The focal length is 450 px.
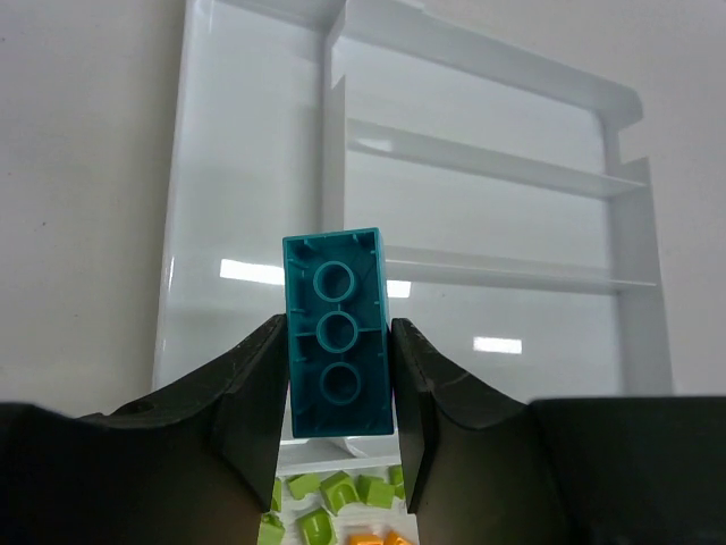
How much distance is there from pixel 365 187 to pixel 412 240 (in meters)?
0.045

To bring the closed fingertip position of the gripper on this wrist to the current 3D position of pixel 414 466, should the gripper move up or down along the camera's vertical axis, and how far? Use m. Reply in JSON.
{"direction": "down", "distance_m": 0.021}

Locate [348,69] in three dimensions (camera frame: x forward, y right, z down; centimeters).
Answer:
(28.7, -1.1, -13.6)

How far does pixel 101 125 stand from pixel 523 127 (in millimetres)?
287

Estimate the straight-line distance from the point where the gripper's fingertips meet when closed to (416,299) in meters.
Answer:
0.140

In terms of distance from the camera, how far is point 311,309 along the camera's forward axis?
143mm

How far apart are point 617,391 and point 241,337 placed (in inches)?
11.51

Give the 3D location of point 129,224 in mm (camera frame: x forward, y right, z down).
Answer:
(226, -121, -28)

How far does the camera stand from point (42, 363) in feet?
0.665

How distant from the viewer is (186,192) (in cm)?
23.8

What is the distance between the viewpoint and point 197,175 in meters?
0.241

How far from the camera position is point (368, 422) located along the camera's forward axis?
13.5 centimetres

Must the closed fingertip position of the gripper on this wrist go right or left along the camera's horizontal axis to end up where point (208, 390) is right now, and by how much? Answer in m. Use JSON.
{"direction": "left", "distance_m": 0.024}

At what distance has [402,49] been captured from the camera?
0.305 metres

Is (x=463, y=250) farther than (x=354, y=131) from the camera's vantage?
Yes

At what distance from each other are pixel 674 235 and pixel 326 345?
0.411 m

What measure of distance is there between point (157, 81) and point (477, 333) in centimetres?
24.6

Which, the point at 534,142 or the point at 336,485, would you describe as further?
the point at 534,142

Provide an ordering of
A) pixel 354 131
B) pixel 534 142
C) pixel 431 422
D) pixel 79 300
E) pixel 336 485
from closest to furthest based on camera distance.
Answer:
pixel 431 422 < pixel 79 300 < pixel 336 485 < pixel 354 131 < pixel 534 142

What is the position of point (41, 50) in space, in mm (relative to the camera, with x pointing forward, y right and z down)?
(221, -163, -115)

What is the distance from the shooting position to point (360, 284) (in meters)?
0.142

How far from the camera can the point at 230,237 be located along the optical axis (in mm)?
244

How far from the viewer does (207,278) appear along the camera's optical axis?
236 mm

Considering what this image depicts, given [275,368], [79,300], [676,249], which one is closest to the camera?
[275,368]

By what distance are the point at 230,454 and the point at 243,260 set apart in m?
0.179

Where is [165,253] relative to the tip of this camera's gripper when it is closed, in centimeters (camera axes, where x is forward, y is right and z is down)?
(7.6, -9.7, -2.9)
